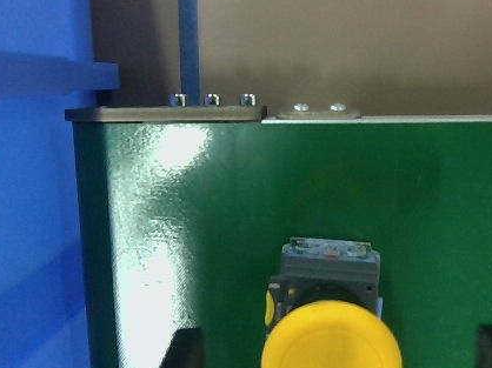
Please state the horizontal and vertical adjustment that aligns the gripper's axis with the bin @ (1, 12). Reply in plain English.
11.3 centimetres to the left and 10.2 centimetres up.

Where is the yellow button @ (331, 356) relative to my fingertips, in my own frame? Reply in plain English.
0.1 centimetres to the left, 0.4 centimetres down and 0.3 centimetres forward, relative to the hand.

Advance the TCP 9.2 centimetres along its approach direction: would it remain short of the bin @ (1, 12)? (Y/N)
N

